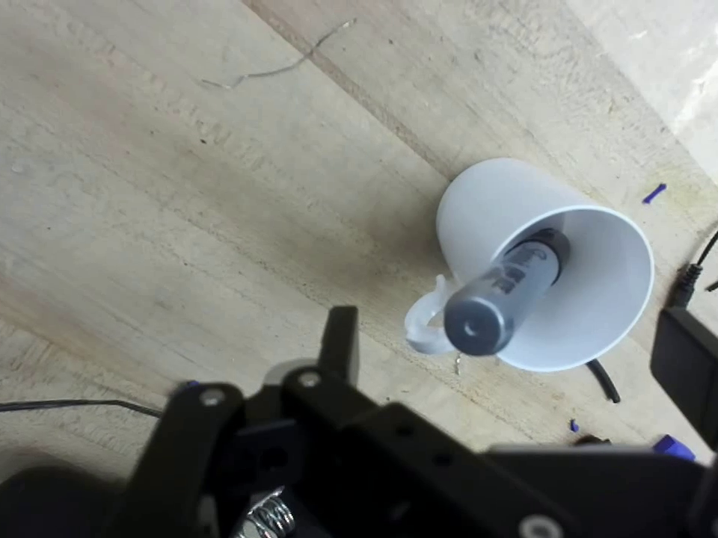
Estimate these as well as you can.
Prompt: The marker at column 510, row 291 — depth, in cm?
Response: About 15.7 centimetres.

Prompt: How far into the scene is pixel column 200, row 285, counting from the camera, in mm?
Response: 275 millimetres, roughly.

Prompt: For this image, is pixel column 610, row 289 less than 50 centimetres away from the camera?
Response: Yes

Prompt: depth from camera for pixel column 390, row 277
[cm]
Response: That's 28.5 centimetres.

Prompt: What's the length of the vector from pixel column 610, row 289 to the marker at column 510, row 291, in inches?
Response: About 3.6 inches, straight-line.

